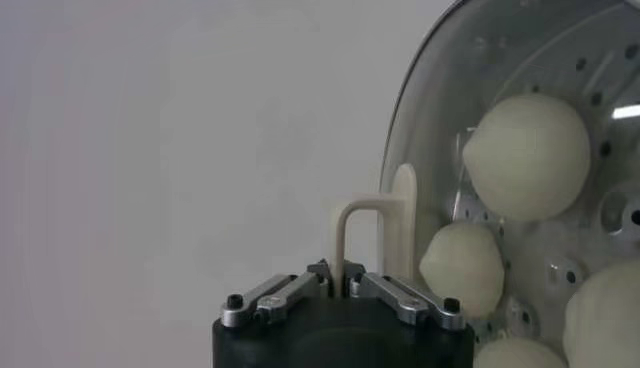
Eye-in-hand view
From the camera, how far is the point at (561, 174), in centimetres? 17.9cm
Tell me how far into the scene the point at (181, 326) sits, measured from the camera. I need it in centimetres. 48.3cm
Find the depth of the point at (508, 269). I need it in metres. 0.254m
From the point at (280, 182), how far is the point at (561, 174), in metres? 0.353m
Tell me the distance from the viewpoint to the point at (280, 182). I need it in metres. 0.476m
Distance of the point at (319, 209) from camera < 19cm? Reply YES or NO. NO
